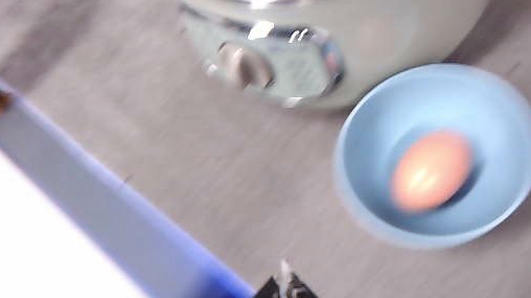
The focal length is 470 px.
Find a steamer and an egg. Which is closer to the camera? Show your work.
Steamer: at (361, 21), depth ~ 27.8 cm
Egg: at (432, 169), depth ~ 31.4 cm
Depths: 27.8 < 31.4
Answer: steamer
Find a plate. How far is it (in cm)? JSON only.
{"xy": [507, 118], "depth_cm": 30.5}
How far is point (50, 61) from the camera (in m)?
0.50
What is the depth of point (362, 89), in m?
0.34
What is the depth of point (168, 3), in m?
0.48
